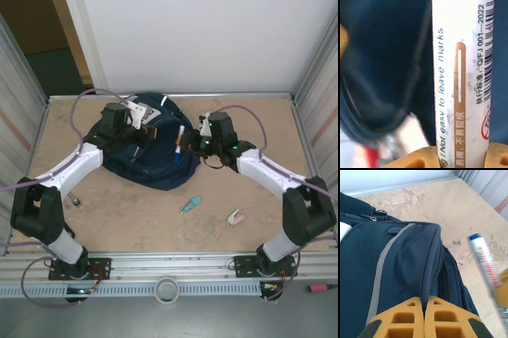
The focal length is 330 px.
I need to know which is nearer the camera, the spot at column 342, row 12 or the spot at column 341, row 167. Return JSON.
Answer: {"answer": "spot at column 342, row 12"}
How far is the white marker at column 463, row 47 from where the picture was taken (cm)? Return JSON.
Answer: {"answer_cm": 7.0}
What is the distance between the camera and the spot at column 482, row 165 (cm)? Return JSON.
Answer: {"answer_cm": 8.5}
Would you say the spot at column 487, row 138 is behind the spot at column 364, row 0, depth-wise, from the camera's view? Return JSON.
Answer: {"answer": false}
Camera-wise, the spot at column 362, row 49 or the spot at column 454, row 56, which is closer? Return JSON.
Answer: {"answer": "spot at column 454, row 56"}
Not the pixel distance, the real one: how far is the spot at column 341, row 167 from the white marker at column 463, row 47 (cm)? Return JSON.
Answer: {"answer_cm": 74.2}
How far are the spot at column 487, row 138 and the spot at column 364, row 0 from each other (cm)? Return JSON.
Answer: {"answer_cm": 9.2}
